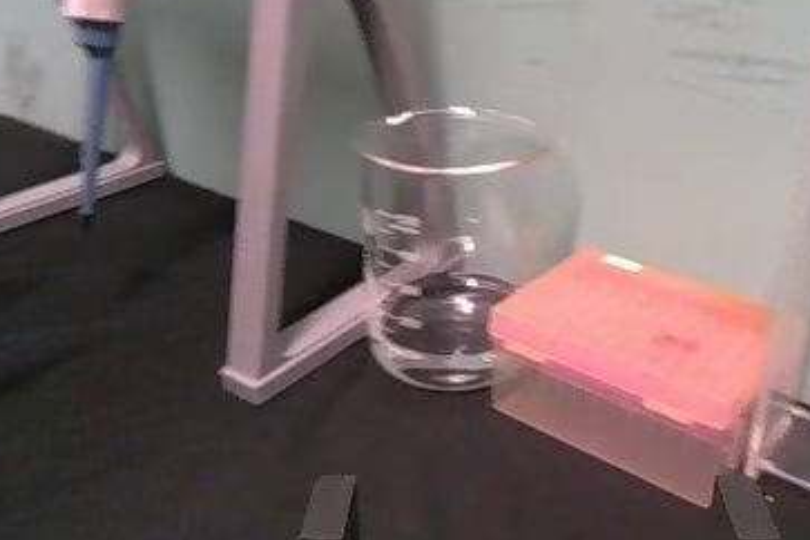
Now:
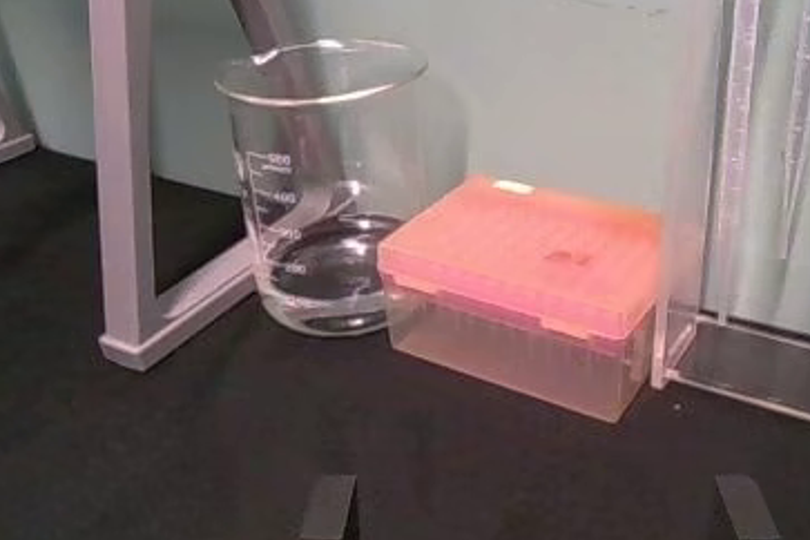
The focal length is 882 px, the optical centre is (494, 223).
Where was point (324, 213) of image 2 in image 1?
[435, 267]
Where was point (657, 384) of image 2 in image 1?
[750, 473]
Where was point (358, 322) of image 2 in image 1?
[459, 378]
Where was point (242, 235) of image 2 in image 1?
[358, 281]
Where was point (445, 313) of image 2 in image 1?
[548, 381]
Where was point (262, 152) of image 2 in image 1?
[390, 212]
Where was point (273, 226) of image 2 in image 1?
[388, 277]
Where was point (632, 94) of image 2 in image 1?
[748, 187]
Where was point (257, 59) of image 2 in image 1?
[392, 120]
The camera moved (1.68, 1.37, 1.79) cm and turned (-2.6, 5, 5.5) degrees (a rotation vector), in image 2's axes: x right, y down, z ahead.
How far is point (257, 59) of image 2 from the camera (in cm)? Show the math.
Same point in image 1: (392, 120)
Lens distortion: small
With the camera's turn undone = (392, 120) rotated by (2.6, -5, -5.5) degrees = (301, 92)
Disparity in x = 301 - 257 = 44 px
Pixels from centre = 301 - 494 = -193 px
Depth = (focal length × move right - pixels from centre × move ahead) / disparity = (882 × 1.68 - (-193) × 1.79) / 44 = (1481.76 - (-345.47)) / 44 = 1827.23 / 44 = 41.5 cm
